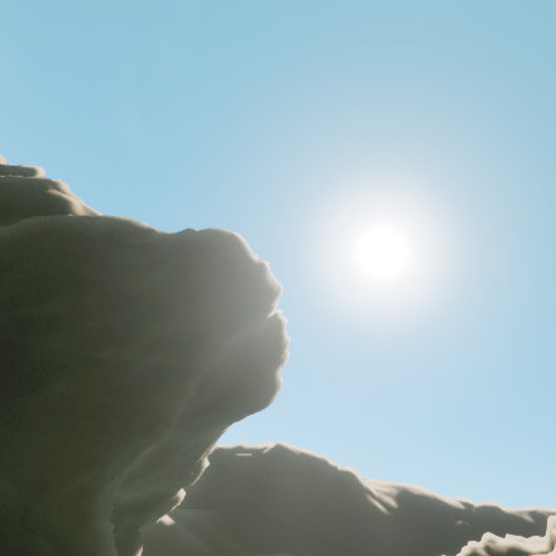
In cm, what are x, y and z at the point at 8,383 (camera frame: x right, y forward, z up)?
(-943, 1499, -370)

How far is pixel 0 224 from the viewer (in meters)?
23.5

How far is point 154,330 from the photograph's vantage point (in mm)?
17975

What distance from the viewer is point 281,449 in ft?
161

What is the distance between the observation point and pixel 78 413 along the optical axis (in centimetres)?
1553

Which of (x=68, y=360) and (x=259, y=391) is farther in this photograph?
(x=259, y=391)

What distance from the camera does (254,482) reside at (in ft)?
159

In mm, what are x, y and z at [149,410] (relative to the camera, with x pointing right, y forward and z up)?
(-5257, 17378, -5464)

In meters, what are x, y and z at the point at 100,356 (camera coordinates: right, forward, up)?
(-7.01, 16.71, -3.13)

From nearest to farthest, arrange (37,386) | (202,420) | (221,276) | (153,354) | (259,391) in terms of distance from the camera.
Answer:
(37,386), (153,354), (221,276), (202,420), (259,391)

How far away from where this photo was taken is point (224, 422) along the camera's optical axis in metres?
25.1

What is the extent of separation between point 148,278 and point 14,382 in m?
6.18

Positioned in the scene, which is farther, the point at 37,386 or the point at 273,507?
the point at 273,507

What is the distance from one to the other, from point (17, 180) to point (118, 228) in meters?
10.5

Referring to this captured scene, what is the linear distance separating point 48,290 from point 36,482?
660 cm

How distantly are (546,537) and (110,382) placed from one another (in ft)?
107

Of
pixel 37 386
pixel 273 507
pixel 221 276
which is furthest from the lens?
pixel 273 507

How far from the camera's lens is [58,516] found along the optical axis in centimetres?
1342

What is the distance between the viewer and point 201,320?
19.3 metres

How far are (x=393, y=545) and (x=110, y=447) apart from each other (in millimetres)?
46028

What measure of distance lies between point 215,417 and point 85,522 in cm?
1050

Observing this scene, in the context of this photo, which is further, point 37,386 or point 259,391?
point 259,391

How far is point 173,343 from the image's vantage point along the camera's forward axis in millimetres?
18270
